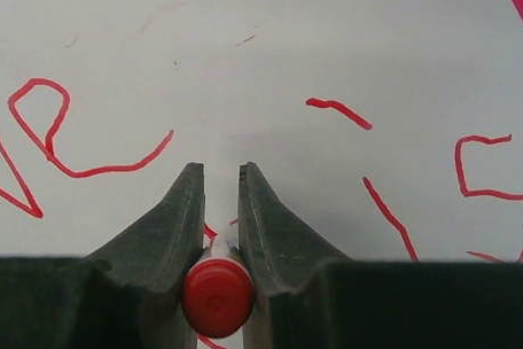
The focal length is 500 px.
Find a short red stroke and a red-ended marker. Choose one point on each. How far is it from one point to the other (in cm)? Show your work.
Short red stroke: at (313, 101), depth ~ 16.3 cm
Red-ended marker: at (218, 287), depth ~ 8.7 cm
Offset in the image plane ~ 4.5 cm
Depth offset = 16.3 - 8.7 = 7.6 cm
Distance = sqrt(offset in the image plane**2 + depth offset**2) = sqrt(4.5**2 + 7.6**2) = 8.8 cm
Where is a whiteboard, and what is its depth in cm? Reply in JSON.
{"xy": [137, 1], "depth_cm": 14.9}
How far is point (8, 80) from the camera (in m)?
0.16
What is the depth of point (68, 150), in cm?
17.2
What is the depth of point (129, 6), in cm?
15.0
